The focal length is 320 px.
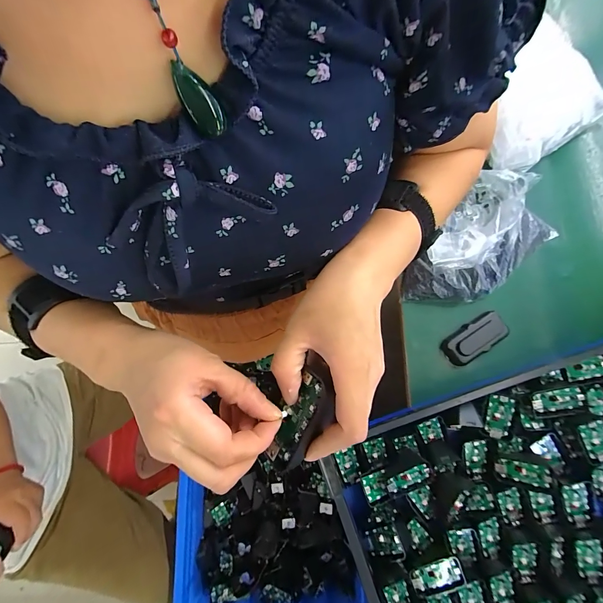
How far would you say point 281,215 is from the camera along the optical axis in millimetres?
188

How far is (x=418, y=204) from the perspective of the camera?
25.1 centimetres

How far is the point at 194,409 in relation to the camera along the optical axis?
18.0 centimetres

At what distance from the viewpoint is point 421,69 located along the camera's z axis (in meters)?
0.17

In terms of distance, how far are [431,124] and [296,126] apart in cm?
10.7

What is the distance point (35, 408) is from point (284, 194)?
2.376ft

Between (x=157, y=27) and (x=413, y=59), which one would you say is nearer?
(x=157, y=27)

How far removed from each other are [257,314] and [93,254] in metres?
0.18

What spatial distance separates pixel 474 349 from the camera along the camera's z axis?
50.9 cm

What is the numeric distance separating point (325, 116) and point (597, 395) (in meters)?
0.58

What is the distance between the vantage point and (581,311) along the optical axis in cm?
54.7

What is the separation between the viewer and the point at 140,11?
119 mm

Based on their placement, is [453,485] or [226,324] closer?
[226,324]

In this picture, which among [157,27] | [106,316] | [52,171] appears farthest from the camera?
[106,316]

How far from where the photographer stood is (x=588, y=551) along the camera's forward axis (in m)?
0.43

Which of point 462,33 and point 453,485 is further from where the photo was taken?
point 453,485

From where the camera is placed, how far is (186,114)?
0.466ft

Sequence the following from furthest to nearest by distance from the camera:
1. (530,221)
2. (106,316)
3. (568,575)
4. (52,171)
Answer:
(530,221)
(568,575)
(106,316)
(52,171)

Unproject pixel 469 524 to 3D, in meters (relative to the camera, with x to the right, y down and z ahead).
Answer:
(0.239, 0.319, 0.453)

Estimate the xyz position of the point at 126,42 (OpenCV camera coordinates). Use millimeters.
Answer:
(-70, -103, 126)

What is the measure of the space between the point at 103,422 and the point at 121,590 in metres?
0.32

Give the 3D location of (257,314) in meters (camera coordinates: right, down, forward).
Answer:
(-0.046, 0.014, 0.336)

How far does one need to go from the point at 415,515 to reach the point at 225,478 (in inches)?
15.99
